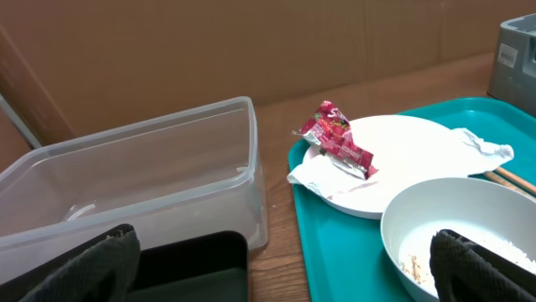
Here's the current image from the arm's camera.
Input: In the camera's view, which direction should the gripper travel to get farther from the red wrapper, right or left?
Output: left
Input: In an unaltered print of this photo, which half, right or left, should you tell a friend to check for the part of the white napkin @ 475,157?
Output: right
